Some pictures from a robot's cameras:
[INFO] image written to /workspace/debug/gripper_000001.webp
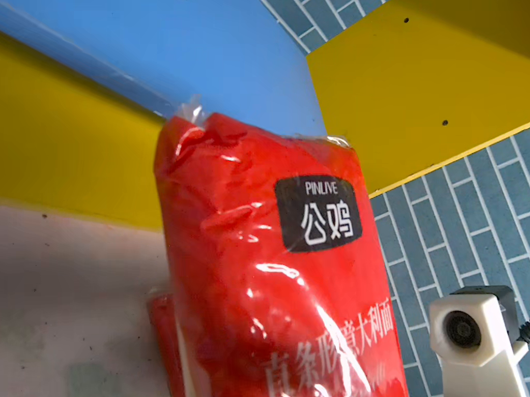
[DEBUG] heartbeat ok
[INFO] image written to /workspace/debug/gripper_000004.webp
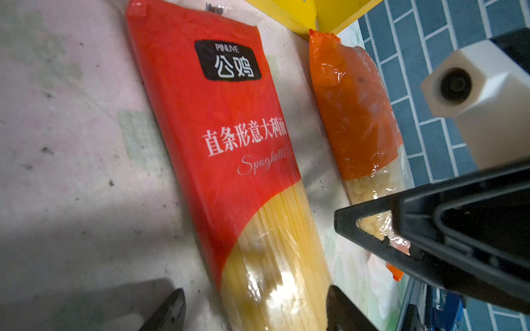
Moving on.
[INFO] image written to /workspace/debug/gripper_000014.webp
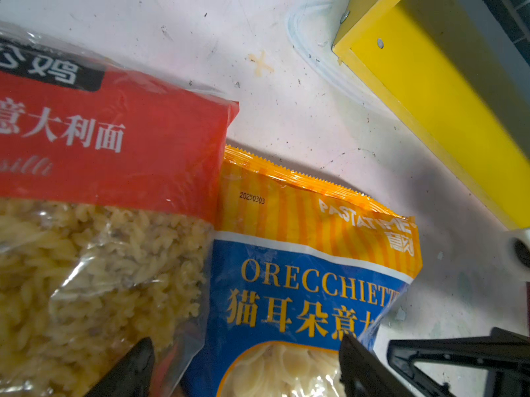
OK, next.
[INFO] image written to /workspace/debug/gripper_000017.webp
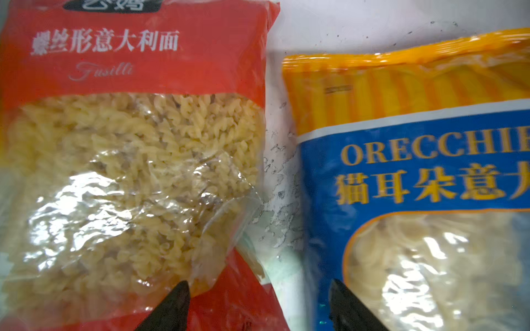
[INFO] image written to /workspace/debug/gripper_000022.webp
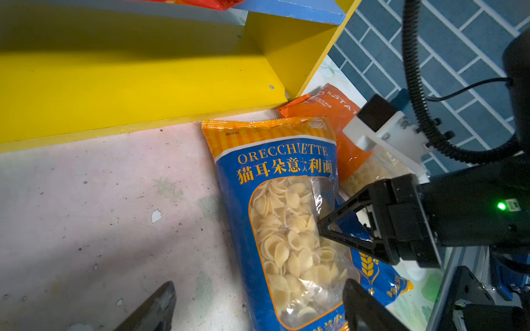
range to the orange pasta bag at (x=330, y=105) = 0.314 metres
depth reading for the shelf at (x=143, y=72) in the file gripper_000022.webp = 0.247 metres
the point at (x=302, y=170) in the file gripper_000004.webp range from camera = 0.190 metres
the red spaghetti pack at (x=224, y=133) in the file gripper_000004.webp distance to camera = 0.101 metres
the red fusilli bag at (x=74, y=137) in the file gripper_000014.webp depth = 0.085 metres
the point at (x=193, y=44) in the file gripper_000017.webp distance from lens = 0.104 metres
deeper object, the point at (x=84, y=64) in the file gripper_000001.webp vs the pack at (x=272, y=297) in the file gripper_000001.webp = the point at (x=84, y=64) in the file gripper_000001.webp
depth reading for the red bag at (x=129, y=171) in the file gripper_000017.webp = 0.095 metres
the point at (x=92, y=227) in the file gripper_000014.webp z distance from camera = 0.083 metres
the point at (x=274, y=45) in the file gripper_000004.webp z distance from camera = 0.200 metres
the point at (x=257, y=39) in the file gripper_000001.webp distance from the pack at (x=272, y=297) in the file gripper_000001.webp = 0.296 metres
